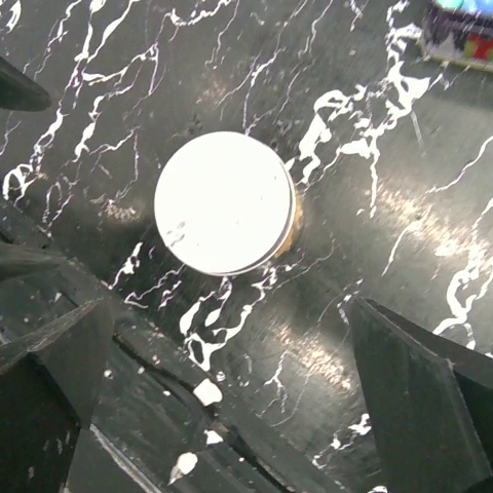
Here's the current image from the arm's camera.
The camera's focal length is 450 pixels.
### What does the white lid near x=224, y=199 measure across? Use inches.
3.3 in

### Distance of the white lid near x=224, y=199 from the lens? Use inches.
10.1 in

